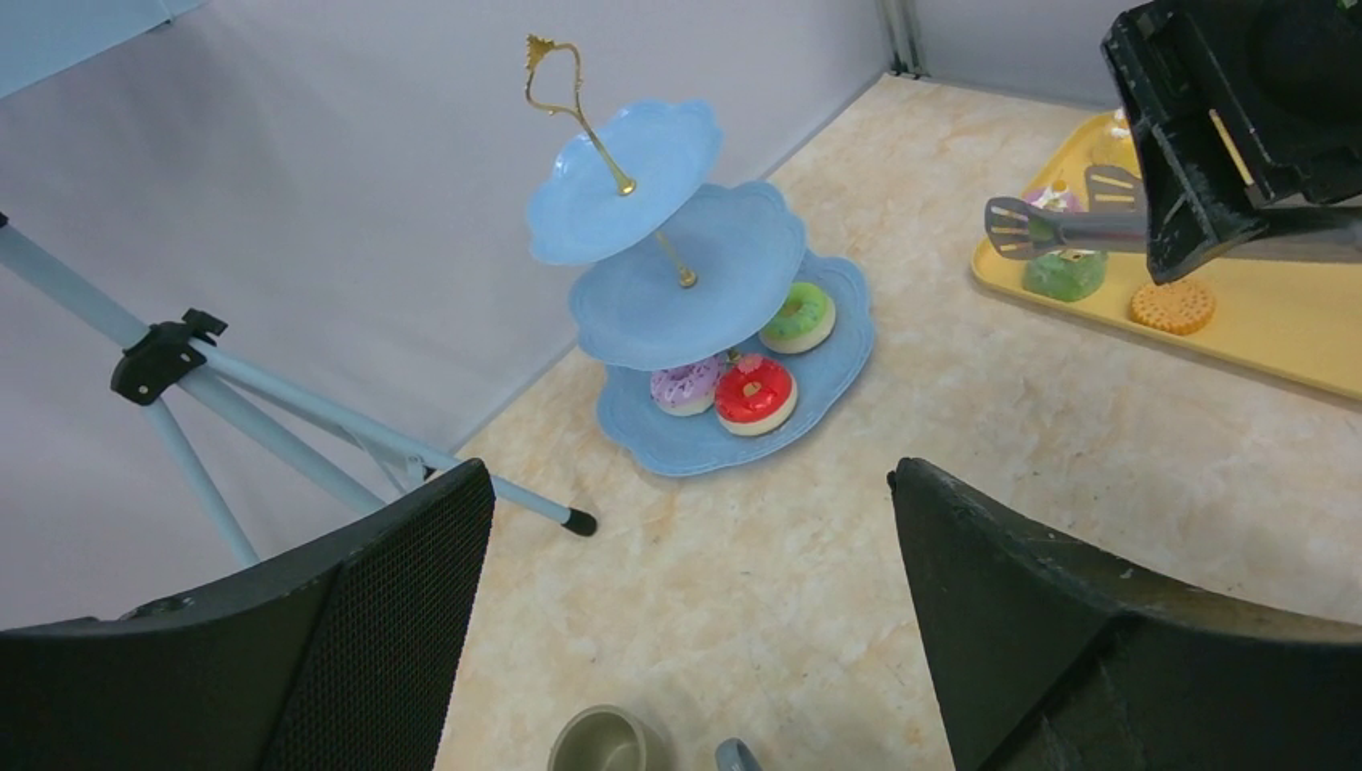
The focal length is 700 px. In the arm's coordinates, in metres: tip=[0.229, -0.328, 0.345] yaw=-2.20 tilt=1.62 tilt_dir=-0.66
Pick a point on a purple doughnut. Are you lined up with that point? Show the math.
Purple doughnut: at (683, 384)
Going straight down, the gripper lands: below the image
Offset right in the image ≈ -0.129 m
Offset up in the image ≈ 0.320 m
Image right, in the arm's axes = (cos(yaw), sin(yaw)) = (cos(-2.20), sin(-2.20)) = (-0.589, -0.808)
Image up, in the arm's axes = (-sin(yaw), cos(yaw)) = (0.808, -0.589)
Move = offset right × image right + offset up × image up = -0.129 × (-0.589, -0.808) + 0.320 × (0.808, -0.589) = (0.335, -0.084) m
Target = tip + move = (0.229, -0.328) + (0.335, -0.084) = (0.564, -0.412) m
Length of the move = √(0.335² + (-0.084)²) = 0.345 m
Lined up (within 0.02 m)? 0.345 ≥ 0.02, so no
